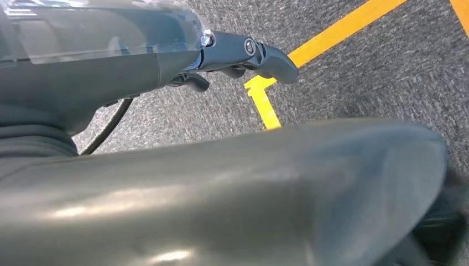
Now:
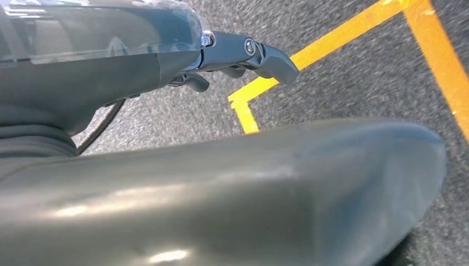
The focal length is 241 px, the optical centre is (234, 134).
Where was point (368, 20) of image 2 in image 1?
out of view
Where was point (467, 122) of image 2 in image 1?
out of view
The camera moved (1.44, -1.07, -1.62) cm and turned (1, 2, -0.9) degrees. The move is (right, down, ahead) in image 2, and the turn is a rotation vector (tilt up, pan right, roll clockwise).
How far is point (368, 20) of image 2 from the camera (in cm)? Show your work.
Same point in image 1: out of view, so can't triangulate
Estimated depth ≈ 30.6 cm
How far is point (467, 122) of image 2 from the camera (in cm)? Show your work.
Same point in image 1: out of view, so can't triangulate
Estimated depth ≈ 27.8 cm
